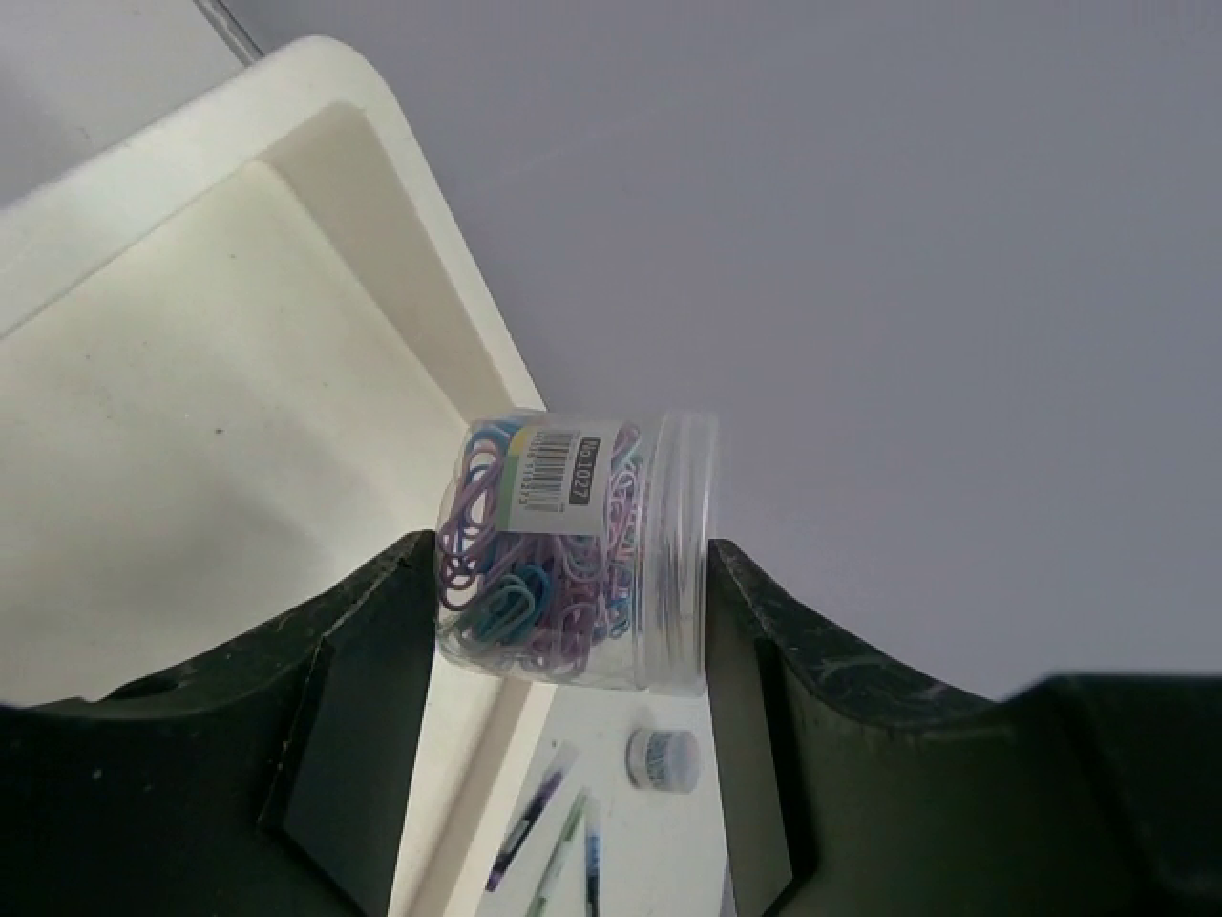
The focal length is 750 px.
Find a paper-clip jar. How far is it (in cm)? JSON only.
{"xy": [575, 516], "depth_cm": 13.9}
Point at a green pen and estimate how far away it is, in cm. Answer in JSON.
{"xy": [545, 883], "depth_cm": 61.1}
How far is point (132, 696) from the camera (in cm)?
7.0
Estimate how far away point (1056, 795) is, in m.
0.04
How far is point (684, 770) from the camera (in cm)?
73.6
